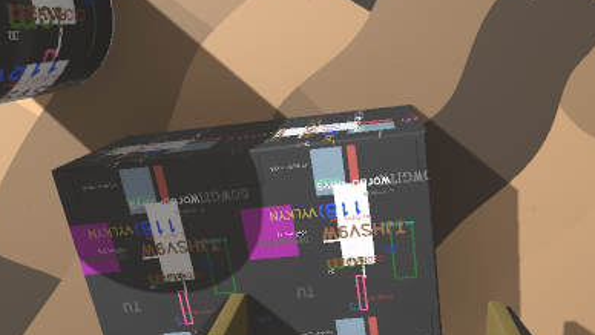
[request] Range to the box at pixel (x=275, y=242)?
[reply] About 14.8 cm from the camera.
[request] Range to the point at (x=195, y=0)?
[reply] About 17.2 cm from the camera.
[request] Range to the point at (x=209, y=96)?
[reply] About 18.5 cm from the camera.
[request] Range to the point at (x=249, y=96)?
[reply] About 18.2 cm from the camera.
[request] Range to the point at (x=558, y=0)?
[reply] About 14.8 cm from the camera.
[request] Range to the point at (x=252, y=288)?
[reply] About 15.6 cm from the camera.
